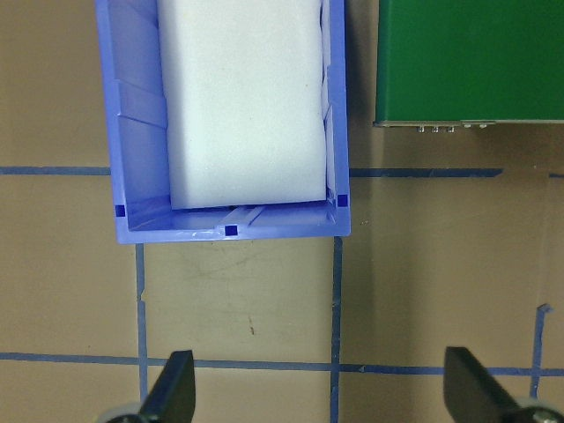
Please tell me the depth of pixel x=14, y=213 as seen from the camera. 498 mm
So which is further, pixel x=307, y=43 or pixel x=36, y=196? Pixel x=36, y=196
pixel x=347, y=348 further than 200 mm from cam Yep
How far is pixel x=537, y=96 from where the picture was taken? 384 mm
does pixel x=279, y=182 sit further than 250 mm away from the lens Yep
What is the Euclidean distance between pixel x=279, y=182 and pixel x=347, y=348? 218 mm
